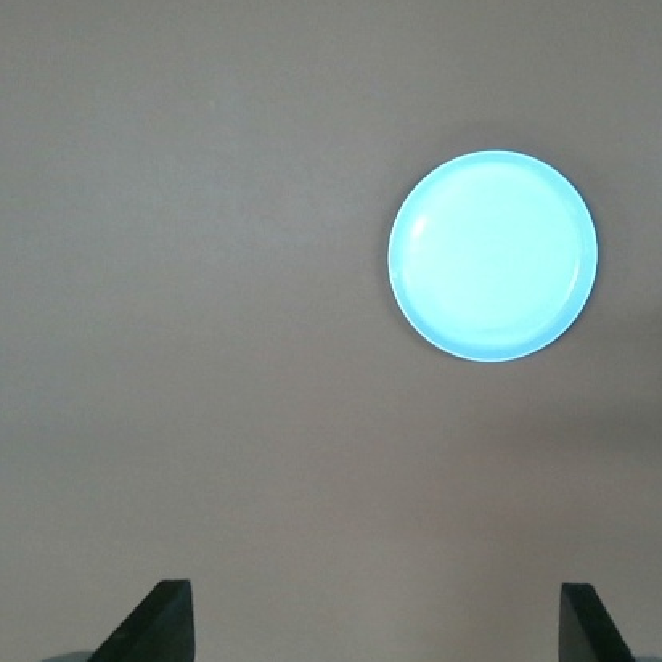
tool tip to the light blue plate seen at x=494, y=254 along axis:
41.7cm.
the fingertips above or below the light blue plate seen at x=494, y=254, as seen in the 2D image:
Below.
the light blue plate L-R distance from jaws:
Right: 8.2cm.
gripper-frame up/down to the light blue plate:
Up: 14.3cm.
